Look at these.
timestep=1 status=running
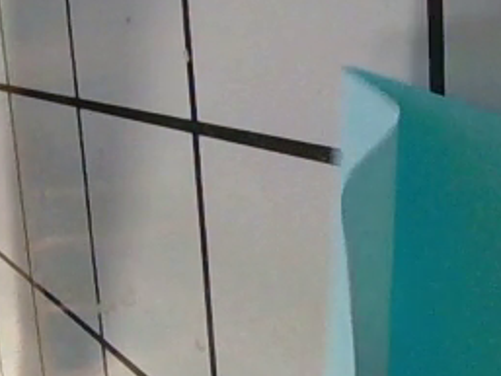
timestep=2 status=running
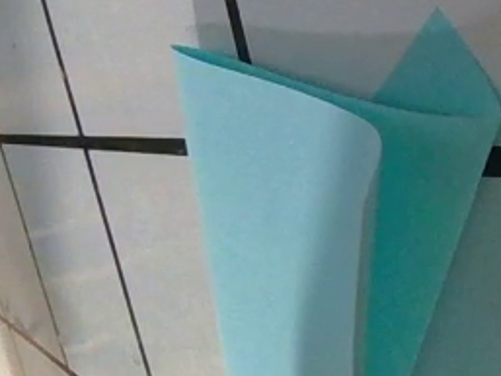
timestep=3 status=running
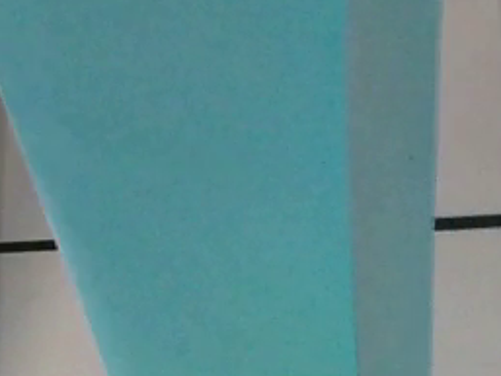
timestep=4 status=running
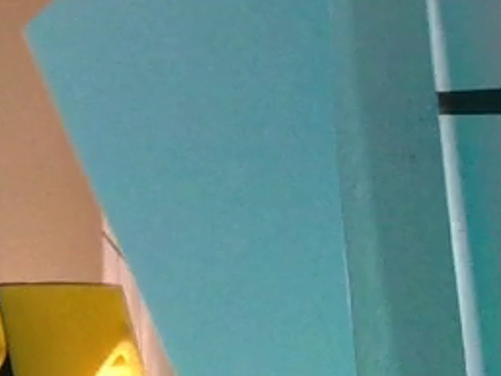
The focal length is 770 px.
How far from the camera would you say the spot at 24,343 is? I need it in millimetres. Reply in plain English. The spot at 24,343 lies at roughly 257 millimetres from the camera.
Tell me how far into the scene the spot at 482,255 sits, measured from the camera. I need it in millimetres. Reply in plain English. The z-distance from the camera to the spot at 482,255 is 120 millimetres.
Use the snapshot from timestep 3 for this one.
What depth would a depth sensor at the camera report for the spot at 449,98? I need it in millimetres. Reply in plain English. From the lens, the spot at 449,98 is about 220 millimetres away.
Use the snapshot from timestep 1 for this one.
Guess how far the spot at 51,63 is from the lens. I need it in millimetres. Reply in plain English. From the lens, the spot at 51,63 is about 330 millimetres away.
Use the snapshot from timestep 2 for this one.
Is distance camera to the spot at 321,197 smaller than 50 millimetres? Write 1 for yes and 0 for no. 0
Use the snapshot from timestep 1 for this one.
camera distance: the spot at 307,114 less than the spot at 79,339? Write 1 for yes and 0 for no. 1
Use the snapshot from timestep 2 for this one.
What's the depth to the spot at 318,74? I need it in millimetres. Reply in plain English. The camera is separated from the spot at 318,74 by 119 millimetres.
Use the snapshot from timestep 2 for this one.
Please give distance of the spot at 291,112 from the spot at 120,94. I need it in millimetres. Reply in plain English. The distance from the spot at 291,112 to the spot at 120,94 is 80 millimetres.
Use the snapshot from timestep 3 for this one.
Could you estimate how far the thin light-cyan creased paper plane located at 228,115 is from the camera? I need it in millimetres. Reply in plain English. The camera sees the thin light-cyan creased paper plane located at 228,115 at a depth of 115 millimetres.
